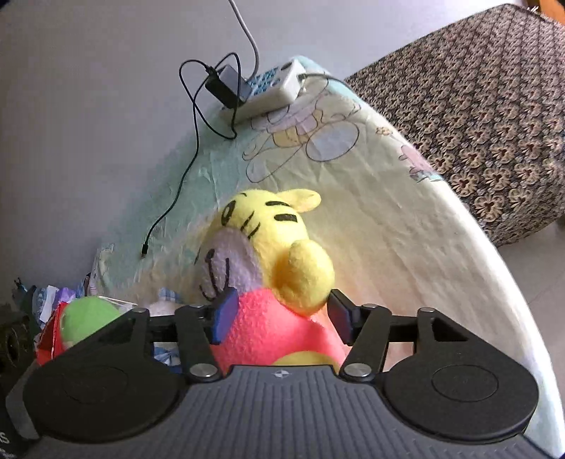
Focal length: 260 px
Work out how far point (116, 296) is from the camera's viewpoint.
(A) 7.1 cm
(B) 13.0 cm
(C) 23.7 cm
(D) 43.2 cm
D
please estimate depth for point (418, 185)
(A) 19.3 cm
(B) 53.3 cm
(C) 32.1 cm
A
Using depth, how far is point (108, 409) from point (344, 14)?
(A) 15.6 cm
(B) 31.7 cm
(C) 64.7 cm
C
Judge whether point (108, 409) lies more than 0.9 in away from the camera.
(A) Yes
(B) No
A
